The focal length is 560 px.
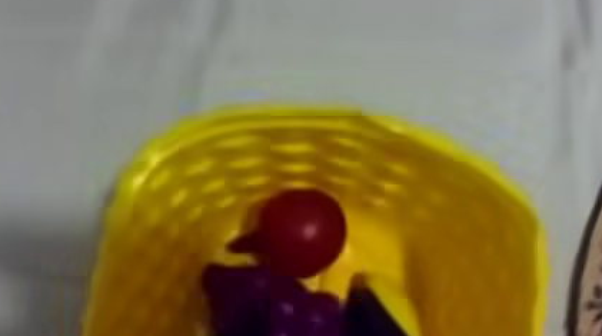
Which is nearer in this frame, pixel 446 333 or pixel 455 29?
pixel 446 333

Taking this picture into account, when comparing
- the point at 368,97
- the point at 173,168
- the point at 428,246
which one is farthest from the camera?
the point at 368,97

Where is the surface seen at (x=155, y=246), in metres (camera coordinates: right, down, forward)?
(-0.072, 0.039, 0.267)

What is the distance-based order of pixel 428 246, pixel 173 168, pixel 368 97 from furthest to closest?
1. pixel 368 97
2. pixel 428 246
3. pixel 173 168

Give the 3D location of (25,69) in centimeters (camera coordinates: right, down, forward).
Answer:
(-21.4, -7.6, 38.6)

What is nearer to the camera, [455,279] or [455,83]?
[455,279]

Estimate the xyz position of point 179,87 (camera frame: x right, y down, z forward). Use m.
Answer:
(-0.086, -0.057, 0.383)

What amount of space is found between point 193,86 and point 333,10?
0.388 ft

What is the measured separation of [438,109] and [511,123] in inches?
2.12

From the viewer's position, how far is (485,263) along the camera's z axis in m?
0.26

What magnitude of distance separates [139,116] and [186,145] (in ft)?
0.43

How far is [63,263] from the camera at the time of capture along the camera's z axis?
0.34 m

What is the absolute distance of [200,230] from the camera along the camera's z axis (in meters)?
0.31

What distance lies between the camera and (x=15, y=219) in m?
0.35

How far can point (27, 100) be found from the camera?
37.8cm

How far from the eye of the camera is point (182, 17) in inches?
15.78

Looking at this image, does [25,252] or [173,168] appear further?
[25,252]

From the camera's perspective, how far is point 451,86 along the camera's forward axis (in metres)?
0.38

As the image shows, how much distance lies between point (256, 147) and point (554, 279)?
213 mm

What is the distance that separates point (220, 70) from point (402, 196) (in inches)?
6.43

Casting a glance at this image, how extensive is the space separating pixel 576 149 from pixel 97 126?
34.1 centimetres

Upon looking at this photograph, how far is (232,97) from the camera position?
0.38 m

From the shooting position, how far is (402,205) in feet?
1.02
